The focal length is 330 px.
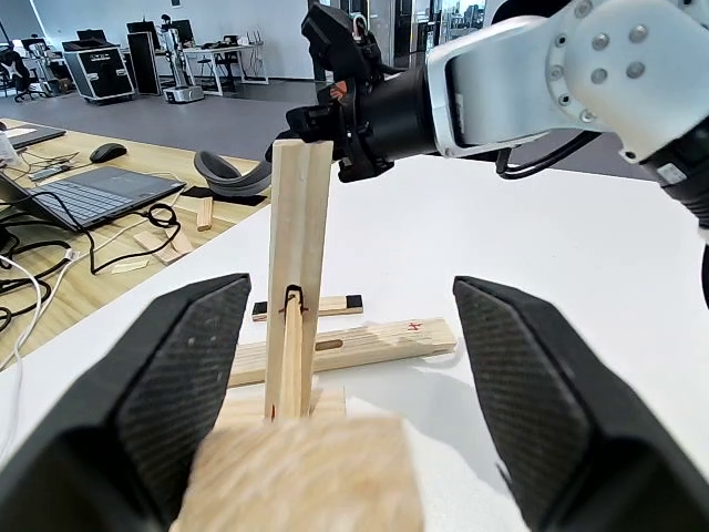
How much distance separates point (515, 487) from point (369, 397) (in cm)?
26.2

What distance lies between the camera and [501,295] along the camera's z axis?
0.076 meters

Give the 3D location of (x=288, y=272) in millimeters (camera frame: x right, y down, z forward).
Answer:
(-29, -1, 154)

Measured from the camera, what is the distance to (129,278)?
0.498 metres

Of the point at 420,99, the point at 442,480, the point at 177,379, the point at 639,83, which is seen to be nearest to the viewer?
the point at 177,379

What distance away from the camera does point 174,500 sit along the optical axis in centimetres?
6.2

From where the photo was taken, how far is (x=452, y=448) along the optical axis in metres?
0.277

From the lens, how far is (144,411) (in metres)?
0.055

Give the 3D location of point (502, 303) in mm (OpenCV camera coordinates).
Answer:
(33, 6, 73)

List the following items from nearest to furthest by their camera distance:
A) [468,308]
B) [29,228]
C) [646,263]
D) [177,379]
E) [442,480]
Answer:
[177,379] < [468,308] < [442,480] < [646,263] < [29,228]

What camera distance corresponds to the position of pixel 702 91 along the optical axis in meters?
0.132

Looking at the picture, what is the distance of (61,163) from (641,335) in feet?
4.461

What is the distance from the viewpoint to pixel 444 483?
257mm

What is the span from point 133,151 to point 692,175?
127.7 cm

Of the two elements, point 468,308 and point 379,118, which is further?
point 379,118

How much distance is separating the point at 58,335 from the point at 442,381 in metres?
0.457

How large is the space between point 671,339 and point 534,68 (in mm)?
358

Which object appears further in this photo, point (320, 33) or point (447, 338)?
point (447, 338)

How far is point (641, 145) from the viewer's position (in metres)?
0.158

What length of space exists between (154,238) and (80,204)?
10.06 inches

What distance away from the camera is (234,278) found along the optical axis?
9.1 cm

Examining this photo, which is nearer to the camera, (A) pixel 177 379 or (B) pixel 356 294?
(A) pixel 177 379

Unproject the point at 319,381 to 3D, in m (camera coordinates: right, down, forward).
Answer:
(-0.033, 0.107, 0.335)
